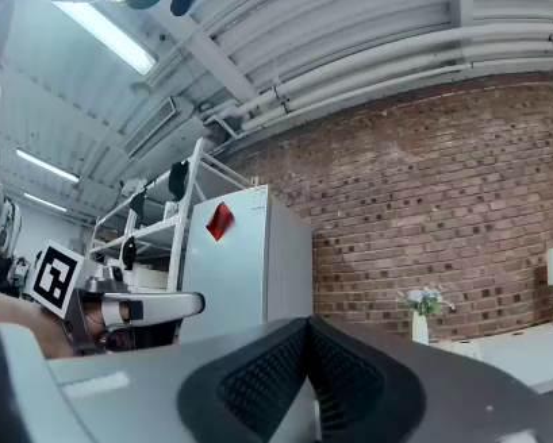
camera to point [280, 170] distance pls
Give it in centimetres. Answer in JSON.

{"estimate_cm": 175.9}

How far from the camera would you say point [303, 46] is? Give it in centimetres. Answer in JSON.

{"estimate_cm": 139.2}

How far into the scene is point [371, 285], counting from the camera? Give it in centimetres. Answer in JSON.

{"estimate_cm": 107.0}

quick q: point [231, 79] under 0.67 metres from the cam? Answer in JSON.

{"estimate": false}

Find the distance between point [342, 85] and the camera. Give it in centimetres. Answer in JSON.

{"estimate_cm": 131.4}

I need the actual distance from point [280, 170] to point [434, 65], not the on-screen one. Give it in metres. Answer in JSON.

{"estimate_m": 1.509}

